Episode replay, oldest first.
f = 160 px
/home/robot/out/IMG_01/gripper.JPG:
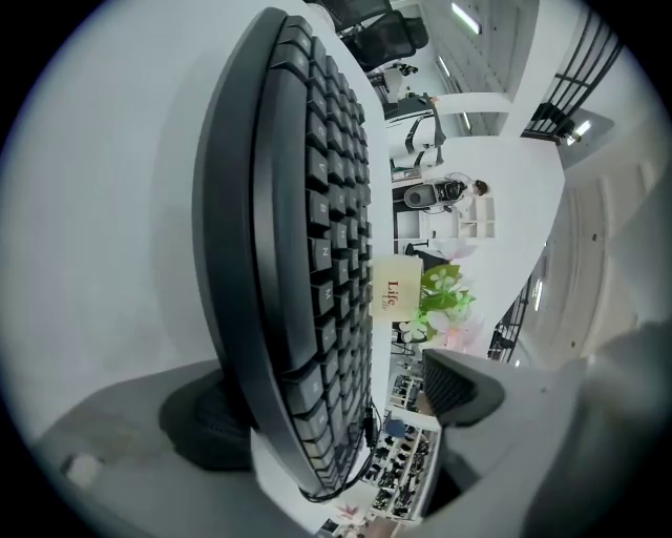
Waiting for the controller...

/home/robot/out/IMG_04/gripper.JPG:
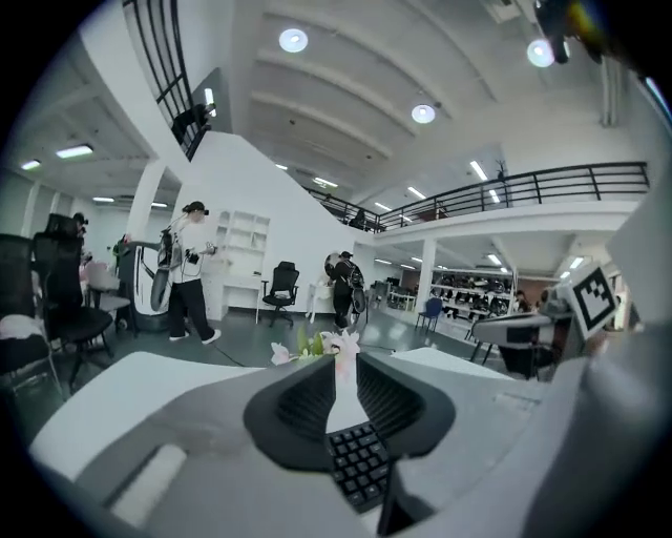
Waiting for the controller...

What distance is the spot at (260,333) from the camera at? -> 202 cm
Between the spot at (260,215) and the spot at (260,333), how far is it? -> 203 cm
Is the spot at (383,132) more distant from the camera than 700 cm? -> no
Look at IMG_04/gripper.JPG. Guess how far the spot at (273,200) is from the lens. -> 270 cm
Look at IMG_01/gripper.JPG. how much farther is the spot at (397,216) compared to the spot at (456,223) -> 61 cm
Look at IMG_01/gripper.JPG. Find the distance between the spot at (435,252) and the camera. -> 245 cm
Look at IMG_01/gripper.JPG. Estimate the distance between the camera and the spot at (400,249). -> 284 cm
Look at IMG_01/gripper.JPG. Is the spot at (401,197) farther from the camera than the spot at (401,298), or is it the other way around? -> the spot at (401,197)
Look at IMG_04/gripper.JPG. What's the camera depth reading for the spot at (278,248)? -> 282 cm
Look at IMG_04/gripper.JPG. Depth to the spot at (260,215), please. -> 261 cm
